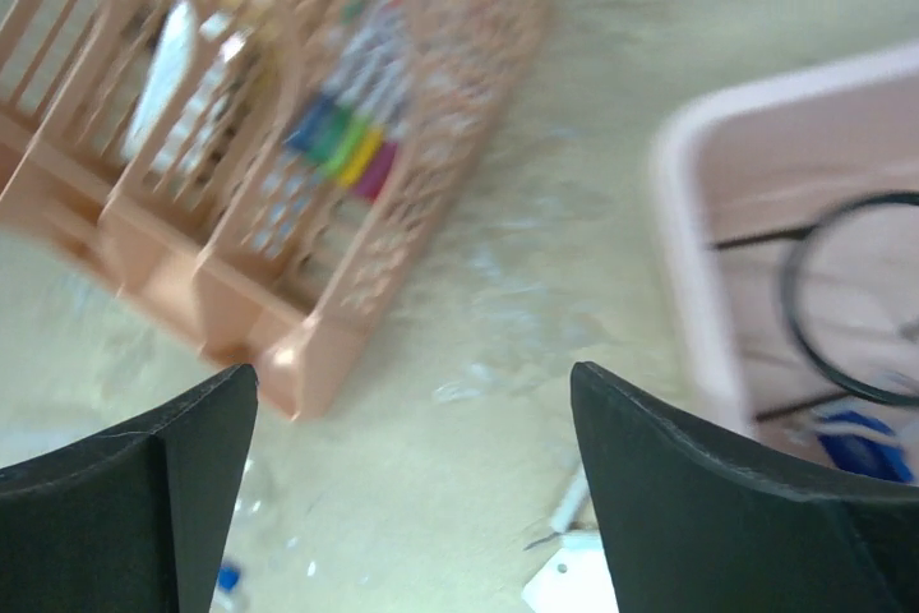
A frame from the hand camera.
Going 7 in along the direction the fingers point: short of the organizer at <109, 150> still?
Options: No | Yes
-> Yes
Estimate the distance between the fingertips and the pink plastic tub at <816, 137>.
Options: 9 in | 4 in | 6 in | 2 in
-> 9 in
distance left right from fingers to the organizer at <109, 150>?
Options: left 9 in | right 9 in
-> left 9 in
